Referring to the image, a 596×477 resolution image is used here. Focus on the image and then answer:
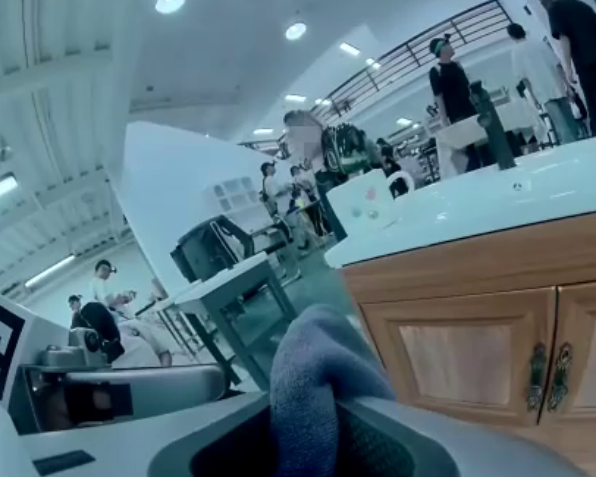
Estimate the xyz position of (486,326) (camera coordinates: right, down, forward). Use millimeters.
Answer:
(250, 105, 222)

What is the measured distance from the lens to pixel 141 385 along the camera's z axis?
10.1cm

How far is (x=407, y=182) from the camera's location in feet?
1.13

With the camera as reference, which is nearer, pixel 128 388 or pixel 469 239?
pixel 128 388

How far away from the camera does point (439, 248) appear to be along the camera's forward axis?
0.24 meters

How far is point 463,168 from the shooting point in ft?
5.12

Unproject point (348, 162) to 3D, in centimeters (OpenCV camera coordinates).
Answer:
(40.6, -63.2, 180.2)

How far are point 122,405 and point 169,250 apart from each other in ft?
10.20

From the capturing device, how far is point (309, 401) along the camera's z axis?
0.236 ft

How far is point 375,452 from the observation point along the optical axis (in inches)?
2.12

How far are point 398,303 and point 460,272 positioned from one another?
0.10 m

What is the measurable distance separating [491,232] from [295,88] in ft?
22.79

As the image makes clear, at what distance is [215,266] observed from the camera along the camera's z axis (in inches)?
96.70

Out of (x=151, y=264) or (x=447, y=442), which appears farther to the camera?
(x=151, y=264)

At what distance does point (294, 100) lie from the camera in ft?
19.50

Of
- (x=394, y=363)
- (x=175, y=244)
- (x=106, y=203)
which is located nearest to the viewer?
(x=394, y=363)

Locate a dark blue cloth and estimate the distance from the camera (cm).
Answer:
(307,421), 6.9 cm

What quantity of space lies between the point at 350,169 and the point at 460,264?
1.73 m
